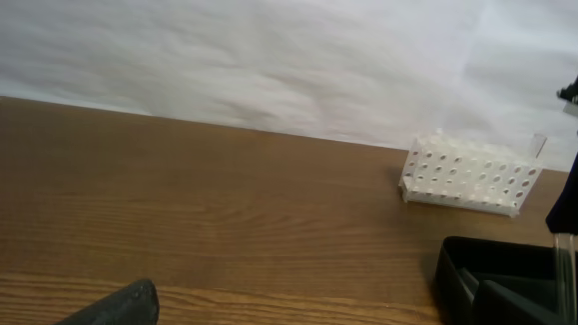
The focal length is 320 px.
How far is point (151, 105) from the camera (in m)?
0.599
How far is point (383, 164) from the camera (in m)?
0.580
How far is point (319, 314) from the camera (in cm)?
29.4
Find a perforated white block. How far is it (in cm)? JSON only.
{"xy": [462, 174], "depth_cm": 47.2}
